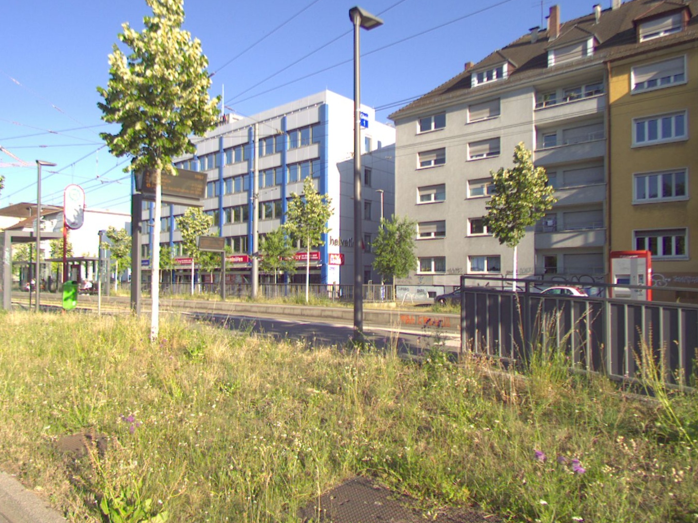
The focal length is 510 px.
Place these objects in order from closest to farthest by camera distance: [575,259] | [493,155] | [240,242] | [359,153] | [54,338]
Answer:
[359,153]
[54,338]
[575,259]
[493,155]
[240,242]

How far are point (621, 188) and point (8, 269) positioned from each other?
1309 inches

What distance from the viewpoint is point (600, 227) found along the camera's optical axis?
35361 millimetres

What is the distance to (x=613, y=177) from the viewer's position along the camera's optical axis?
3391 centimetres

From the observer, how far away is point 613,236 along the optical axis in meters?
33.8

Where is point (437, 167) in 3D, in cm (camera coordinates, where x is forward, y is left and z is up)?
(4105, -676, 707)

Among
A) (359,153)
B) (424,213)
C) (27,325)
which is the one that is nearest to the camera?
(359,153)

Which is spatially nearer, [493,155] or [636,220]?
[636,220]

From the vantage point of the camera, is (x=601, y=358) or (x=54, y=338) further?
(x=54, y=338)

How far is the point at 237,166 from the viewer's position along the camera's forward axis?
183 ft

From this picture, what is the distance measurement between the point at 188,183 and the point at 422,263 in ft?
105

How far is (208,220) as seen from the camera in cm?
3141

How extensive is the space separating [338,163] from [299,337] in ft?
140

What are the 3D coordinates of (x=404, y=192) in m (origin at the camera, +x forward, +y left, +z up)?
(42.76, -4.39, 5.46)

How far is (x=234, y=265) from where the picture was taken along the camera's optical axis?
55.5 metres

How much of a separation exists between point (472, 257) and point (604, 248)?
27.6 ft

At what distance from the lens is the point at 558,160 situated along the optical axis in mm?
35895

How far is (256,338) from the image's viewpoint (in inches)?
303

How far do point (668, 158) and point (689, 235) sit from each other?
4530mm

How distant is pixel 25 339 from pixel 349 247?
41739 mm

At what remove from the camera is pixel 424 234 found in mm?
42296

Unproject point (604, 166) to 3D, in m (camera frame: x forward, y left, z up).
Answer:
(34.83, -15.98, 5.84)

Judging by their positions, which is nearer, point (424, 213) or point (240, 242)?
point (424, 213)
